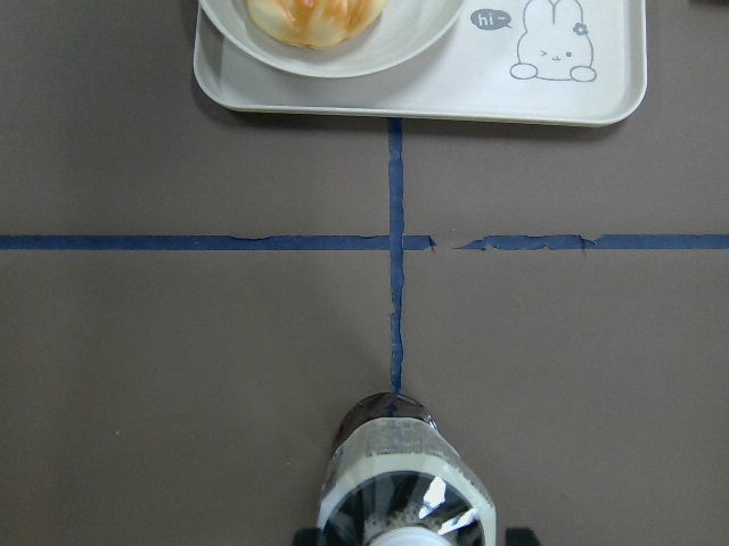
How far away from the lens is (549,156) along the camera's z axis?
0.365 metres

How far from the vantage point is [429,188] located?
362 millimetres

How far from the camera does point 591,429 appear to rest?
13.56 inches

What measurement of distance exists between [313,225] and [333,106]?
0.277ft

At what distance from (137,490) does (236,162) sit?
22.7 cm

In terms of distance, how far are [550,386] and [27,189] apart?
379 mm

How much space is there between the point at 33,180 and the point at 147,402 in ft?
0.567

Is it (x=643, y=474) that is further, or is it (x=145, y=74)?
(x=145, y=74)

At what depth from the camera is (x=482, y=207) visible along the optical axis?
0.361m

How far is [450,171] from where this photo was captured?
364mm

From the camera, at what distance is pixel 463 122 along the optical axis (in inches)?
14.49

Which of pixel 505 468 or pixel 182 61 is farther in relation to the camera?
pixel 182 61

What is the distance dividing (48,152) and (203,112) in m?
0.111

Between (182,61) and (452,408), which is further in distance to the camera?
(182,61)

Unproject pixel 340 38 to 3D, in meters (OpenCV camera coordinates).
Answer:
(-0.017, -0.156, 0.351)

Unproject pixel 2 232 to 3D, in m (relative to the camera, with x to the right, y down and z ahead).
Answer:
(-0.248, -0.026, 0.358)

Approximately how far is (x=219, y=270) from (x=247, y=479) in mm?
138

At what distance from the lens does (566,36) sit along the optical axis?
374mm

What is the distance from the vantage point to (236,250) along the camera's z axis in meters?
0.357

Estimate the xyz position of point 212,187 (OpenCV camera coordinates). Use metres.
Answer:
(-0.106, -0.058, 0.362)

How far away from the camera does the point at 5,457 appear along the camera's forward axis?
0.342 m
